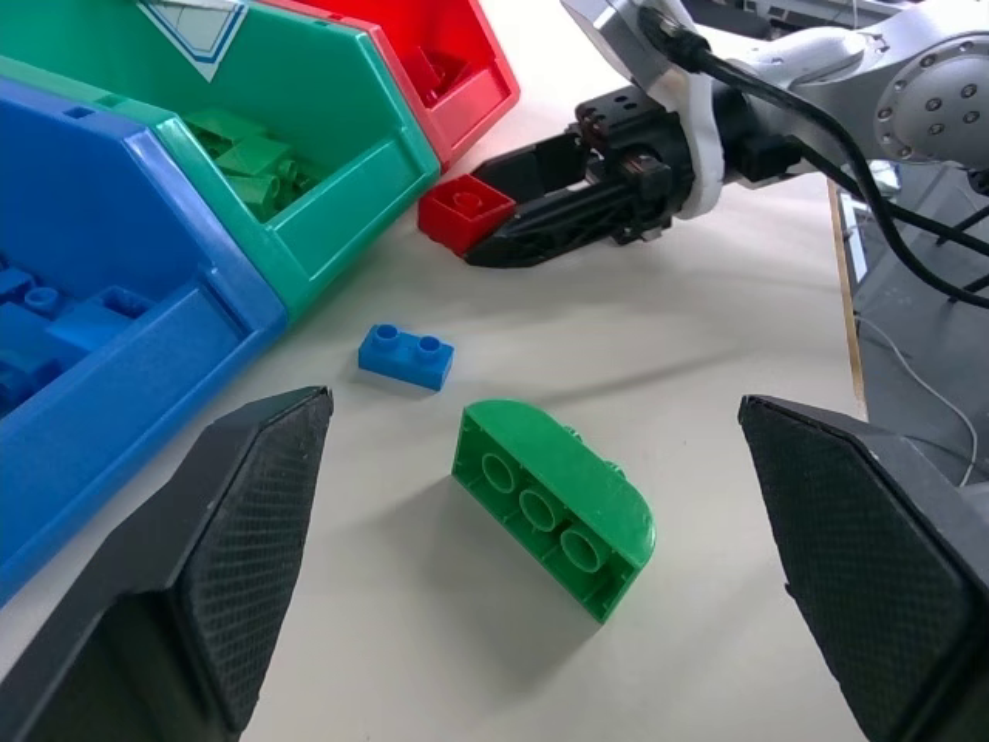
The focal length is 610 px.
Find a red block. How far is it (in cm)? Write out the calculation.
Position in the image: (461, 209)
Edge pixels: (430, 236), (490, 187)
Size in the image = sqrt((490 - 430)**2 + (236 - 187)**2) = 77 px
Physical size ~ 3.3 cm
Depth = focal length * physical size / size in the image = 610 * 3.3 / 77 = 26.1 cm
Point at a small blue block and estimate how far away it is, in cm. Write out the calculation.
Position in the image: (413, 359)
Edge pixels: (364, 343), (449, 367)
Size in the image = sqrt((449 - 364)**2 + (367 - 343)**2) = 88 px
Physical size ~ 3.0 cm
Depth = focal length * physical size / size in the image = 610 * 3.0 / 88 = 20.8 cm
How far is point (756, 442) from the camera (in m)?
0.100
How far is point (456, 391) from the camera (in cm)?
20.9
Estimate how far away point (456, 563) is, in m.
0.162
